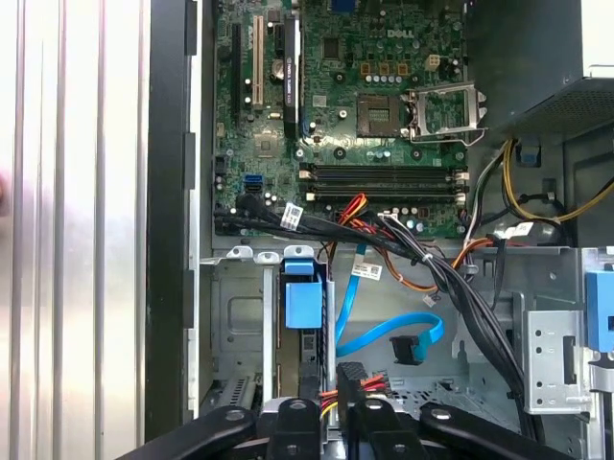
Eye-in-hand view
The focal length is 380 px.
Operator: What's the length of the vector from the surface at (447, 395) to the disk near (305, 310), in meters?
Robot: 0.214 meters.
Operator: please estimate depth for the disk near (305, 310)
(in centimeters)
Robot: 22.4 centimeters.
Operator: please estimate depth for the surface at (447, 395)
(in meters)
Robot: 0.353 meters.
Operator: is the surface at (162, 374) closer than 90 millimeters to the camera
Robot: No.
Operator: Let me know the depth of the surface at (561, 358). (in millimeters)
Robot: 225 millimeters.
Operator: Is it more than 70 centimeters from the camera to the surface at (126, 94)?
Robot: No.
